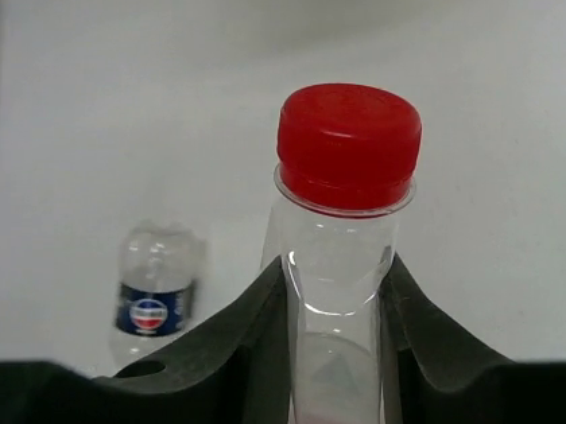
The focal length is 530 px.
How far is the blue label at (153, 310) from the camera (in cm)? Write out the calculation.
Actual size ≈ 5.6 cm
Endpoints: (117, 310), (189, 310)
Size in the image = 189 - 117 = 72 px
Depth = focal length · actual size / size in the image = 530 · 5.6 / 72 = 41.2 cm
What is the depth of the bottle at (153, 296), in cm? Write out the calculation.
Actual size ≈ 5.8 cm
Endpoints: (119, 292), (191, 301)
Size in the image = √((191 - 119)² + (301 - 292)²) = 73 px
Depth = focal length · actual size / size in the image = 530 · 5.8 / 73 = 42.1 cm
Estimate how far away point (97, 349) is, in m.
0.53
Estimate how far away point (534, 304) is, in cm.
33.6
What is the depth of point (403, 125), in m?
0.12
